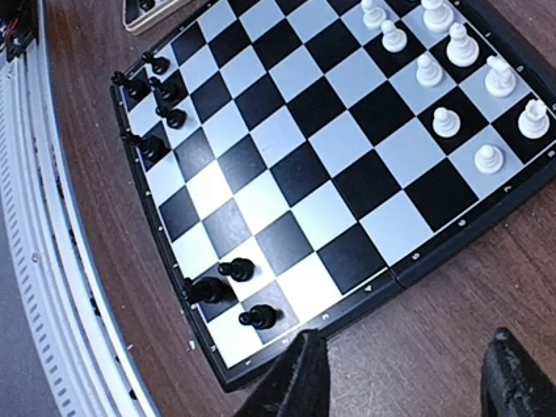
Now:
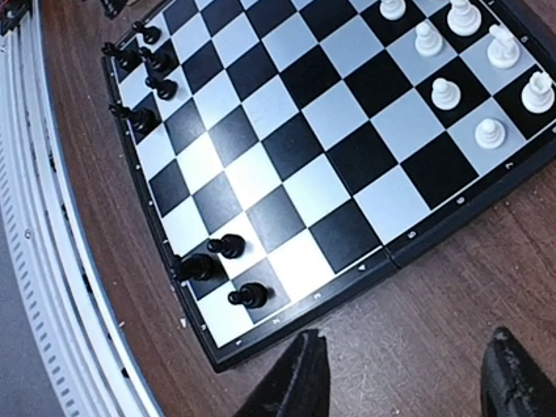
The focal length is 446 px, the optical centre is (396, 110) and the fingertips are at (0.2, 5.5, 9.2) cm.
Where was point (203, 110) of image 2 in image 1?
[212, 139]
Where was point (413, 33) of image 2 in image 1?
[414, 65]
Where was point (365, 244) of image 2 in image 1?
[371, 266]
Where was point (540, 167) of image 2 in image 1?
[537, 189]
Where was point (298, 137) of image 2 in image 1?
[305, 164]
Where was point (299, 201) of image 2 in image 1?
[307, 226]
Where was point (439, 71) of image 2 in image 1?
[440, 100]
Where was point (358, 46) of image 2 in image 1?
[362, 77]
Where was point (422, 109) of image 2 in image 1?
[424, 137]
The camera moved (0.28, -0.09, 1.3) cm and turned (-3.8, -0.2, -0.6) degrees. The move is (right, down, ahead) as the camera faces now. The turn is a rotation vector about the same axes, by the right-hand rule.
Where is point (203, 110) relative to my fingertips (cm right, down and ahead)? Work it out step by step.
In image 1: (212, 139)
Lens distortion: too large to triangulate
Estimated depth ≈ 28.6 cm
Right of the camera ≈ -13.2 cm
Down from the camera ≈ 0.0 cm
From the fingertips = (right, down, depth) - fingertips = (-13.2, 0.0, 28.6) - (0.2, 5.5, 9.2) = (-13.4, -5.5, 19.4) cm
Is that point where the fingertips would close? no
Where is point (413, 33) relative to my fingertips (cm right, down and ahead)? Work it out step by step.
In image 1: (414, 65)
Lens distortion: small
Without the rotation = (414, 65) rotated by (3.8, 0.2, 0.6) degrees = (416, 35)
Shift in x = 416 - 413 = 3 px, too small to triangulate
Estimated depth ≈ 26.3 cm
Right of the camera = (x - centre x) * depth / focal length = (413 - 396) * 26.3 / 446 = 1.0 cm
Down from the camera = (y - centre y) * depth / focal length = (33 - 110) * 26.3 / 446 = -4.5 cm
From the fingertips = (right, down, depth) - fingertips = (1.0, -4.5, 26.3) - (0.2, 5.5, 9.2) = (0.8, -10.0, 17.1) cm
Is that point where the fingertips would close? no
